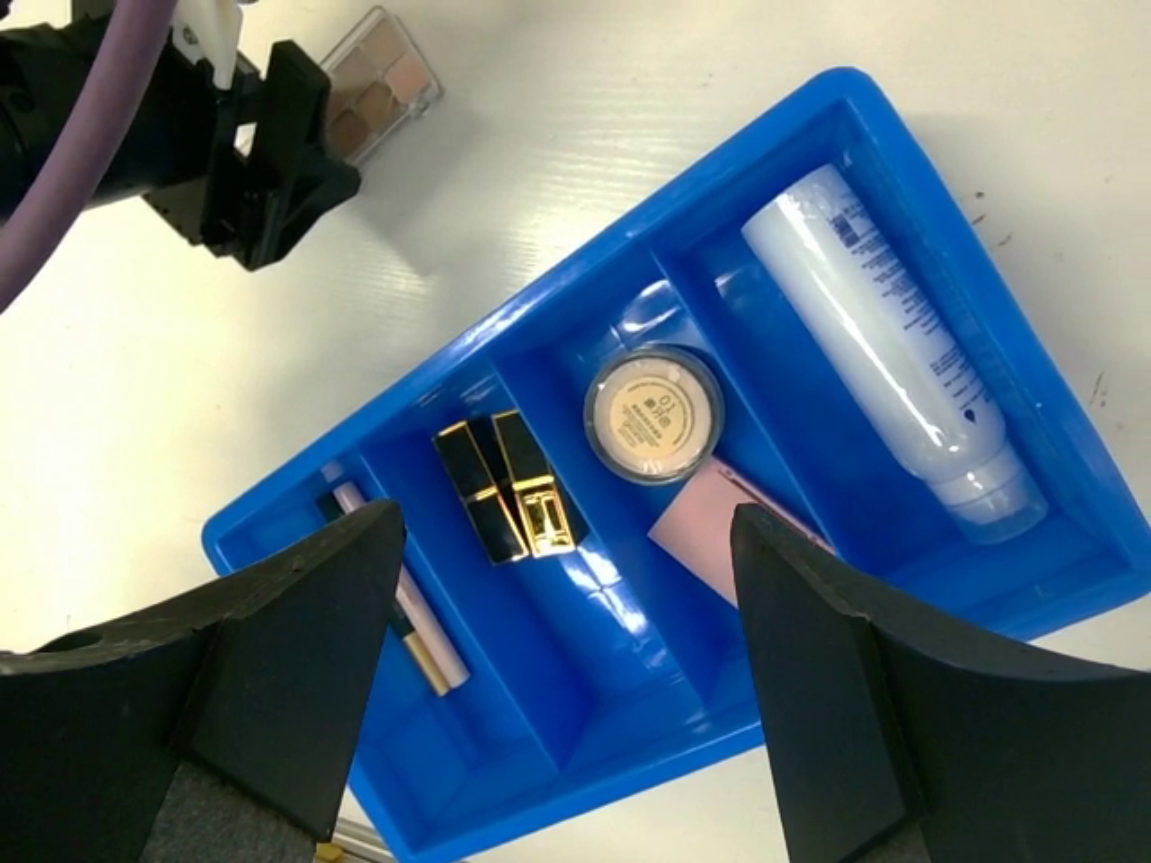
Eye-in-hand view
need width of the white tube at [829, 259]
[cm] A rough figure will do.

Approximately 4 cm.

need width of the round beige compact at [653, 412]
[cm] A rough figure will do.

Approximately 6 cm.

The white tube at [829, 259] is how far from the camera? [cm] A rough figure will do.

27 cm.

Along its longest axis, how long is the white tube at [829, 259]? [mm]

Approximately 159 mm.

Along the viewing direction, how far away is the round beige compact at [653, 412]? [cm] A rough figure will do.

Depth: 31 cm.

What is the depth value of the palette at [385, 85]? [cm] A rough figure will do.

I'd estimate 36 cm.

